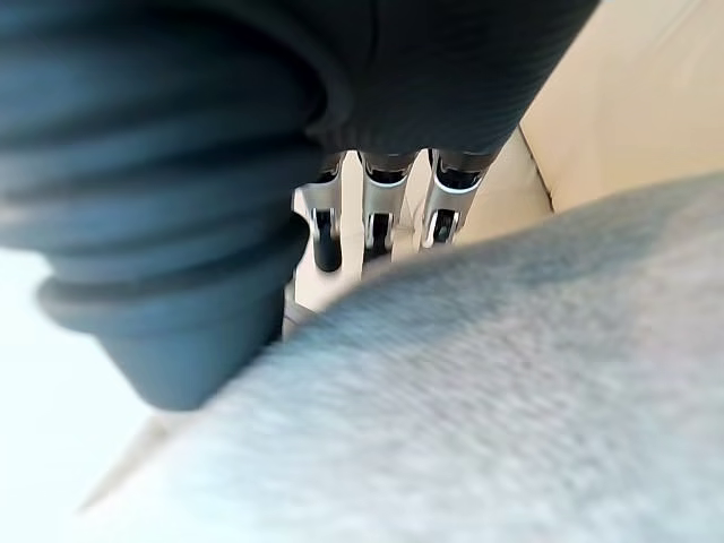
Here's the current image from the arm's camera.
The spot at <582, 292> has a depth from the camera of 3.1 in.
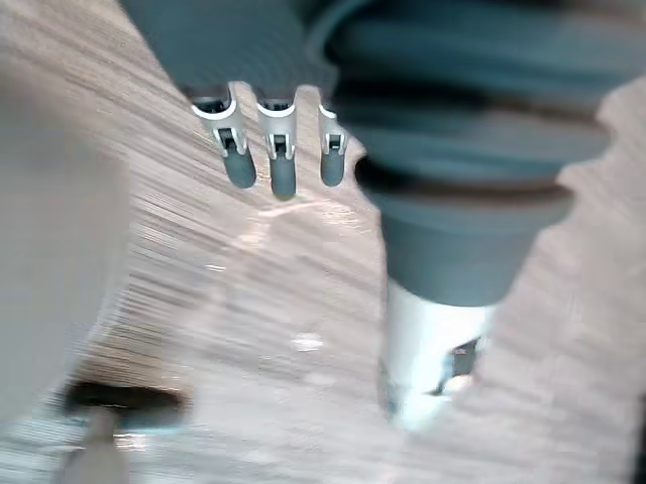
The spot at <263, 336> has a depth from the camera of 23.3 in.
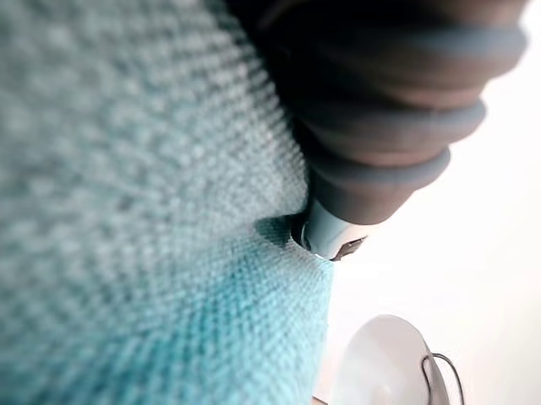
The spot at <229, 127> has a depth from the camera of 2.5 in.
